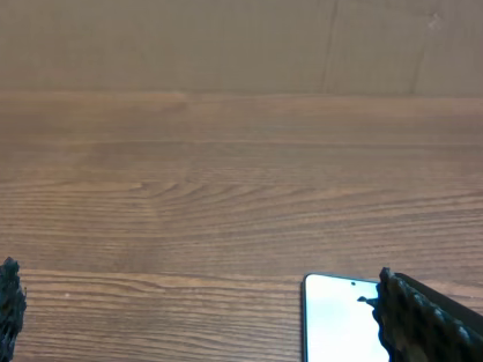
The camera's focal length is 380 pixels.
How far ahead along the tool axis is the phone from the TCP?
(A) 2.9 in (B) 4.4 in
(B)
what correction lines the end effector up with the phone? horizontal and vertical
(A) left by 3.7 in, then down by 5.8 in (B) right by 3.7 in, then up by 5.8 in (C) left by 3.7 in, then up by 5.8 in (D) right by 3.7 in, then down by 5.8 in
(D)
